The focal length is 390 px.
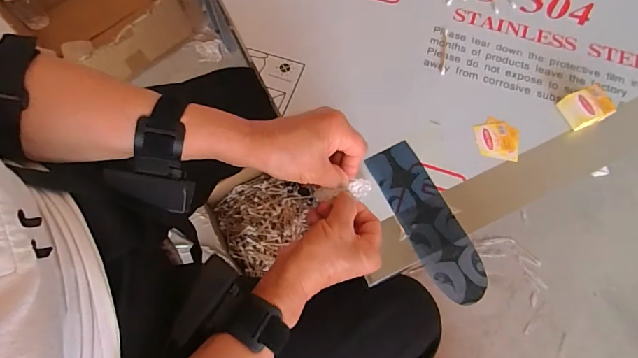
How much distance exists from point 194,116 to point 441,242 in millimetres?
292

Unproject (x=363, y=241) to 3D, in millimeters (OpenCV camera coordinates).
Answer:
(41, 57, 359)

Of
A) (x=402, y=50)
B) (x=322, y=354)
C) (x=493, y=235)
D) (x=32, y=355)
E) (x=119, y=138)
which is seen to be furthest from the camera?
(x=493, y=235)

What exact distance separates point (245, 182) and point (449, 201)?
555 millimetres

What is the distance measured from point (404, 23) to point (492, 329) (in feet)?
2.168

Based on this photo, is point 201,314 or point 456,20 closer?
point 201,314

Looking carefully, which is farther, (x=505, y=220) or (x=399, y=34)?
(x=505, y=220)

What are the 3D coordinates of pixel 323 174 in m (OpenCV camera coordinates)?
(0.004, -0.004, 0.346)

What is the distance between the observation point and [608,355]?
81.4 cm

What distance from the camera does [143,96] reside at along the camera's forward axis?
303 mm

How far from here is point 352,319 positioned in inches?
16.42

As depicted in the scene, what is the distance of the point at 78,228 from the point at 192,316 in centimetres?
10.8

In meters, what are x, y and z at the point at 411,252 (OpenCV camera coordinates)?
(0.102, 0.081, 0.432)

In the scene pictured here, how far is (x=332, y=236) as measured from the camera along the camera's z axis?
0.335m

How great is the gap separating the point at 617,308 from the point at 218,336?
920 millimetres

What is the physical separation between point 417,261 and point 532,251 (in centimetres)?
58.8

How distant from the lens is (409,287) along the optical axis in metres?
0.493

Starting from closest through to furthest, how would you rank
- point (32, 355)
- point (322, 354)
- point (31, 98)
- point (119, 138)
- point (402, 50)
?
point (32, 355)
point (31, 98)
point (119, 138)
point (322, 354)
point (402, 50)

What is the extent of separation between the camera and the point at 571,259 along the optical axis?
0.877m

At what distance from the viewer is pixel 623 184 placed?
925 millimetres

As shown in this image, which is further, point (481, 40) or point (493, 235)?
point (493, 235)

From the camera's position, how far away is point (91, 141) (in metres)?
0.296

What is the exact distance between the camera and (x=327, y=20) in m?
0.542
